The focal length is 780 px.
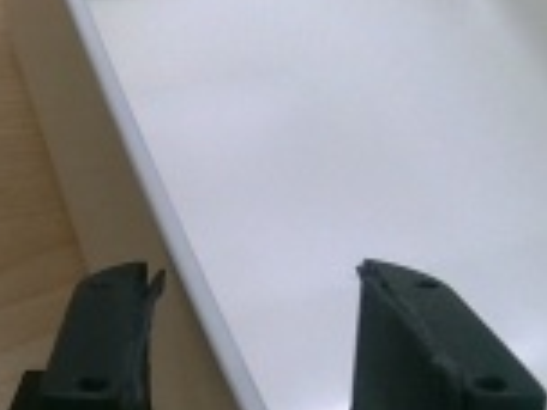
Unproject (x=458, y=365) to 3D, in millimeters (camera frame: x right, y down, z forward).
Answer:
(18, 16, 79)

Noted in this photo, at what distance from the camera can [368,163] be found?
0.816 feet

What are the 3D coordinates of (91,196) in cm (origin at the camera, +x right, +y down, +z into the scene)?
(-3.9, -0.2, 16.5)

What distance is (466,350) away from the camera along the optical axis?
8.1 cm

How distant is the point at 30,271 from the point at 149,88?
76mm

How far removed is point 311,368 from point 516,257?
0.079 m

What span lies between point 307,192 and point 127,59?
7.1 cm

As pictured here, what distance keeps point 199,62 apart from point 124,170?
14.5cm

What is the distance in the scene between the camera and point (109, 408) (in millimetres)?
69

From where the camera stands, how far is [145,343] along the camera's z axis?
8.5 cm

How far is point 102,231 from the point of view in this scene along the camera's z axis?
16.4 cm

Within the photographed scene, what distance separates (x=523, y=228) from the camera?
0.251 meters

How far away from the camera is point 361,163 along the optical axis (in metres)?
0.248

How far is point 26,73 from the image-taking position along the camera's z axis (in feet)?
0.725

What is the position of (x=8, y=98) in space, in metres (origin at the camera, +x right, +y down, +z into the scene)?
(-0.078, -0.031, 0.225)

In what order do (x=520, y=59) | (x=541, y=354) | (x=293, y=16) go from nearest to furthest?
(x=541, y=354) < (x=293, y=16) < (x=520, y=59)

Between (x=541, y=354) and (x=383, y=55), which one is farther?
(x=383, y=55)

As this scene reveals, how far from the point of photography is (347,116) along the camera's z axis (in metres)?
0.259

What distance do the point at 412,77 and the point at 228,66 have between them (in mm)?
65

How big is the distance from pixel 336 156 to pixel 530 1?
0.107 meters

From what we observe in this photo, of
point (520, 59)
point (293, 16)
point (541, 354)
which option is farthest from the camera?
point (520, 59)

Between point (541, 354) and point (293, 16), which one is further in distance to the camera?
point (293, 16)
